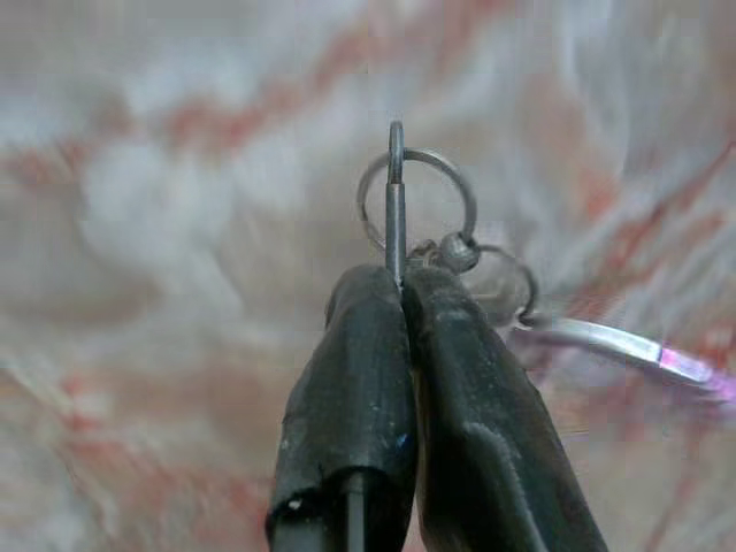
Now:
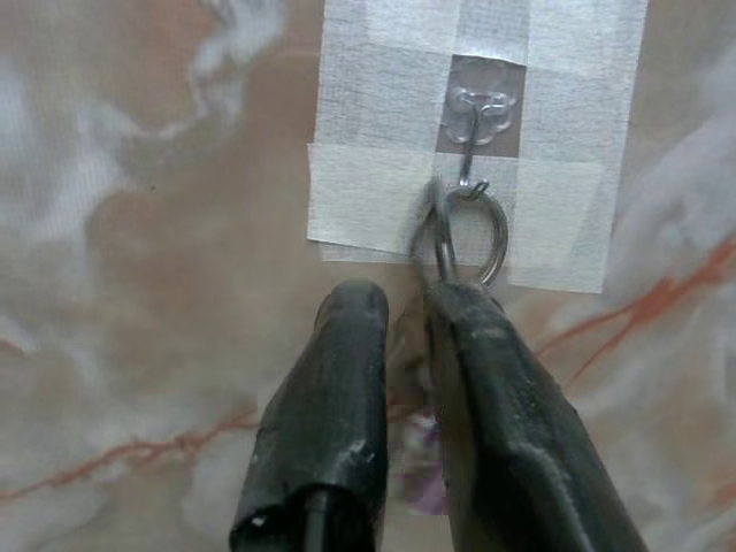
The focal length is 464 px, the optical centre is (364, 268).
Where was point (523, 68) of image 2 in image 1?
out of view
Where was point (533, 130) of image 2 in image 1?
out of view
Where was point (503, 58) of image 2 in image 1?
out of view
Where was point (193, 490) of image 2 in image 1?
[91, 176]
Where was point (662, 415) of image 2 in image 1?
[550, 82]
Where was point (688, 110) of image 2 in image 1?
out of view
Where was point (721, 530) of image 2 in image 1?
[624, 226]
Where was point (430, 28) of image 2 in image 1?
out of view
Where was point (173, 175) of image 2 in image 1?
out of view
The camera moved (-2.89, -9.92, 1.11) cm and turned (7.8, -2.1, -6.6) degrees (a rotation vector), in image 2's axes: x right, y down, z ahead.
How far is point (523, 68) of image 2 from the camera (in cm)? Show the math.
Match in image 1: out of view, so can't triangulate
Depth ≈ 12.3 cm
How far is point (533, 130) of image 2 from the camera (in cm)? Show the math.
Match in image 1: out of view, so can't triangulate
Depth ≈ 12.9 cm
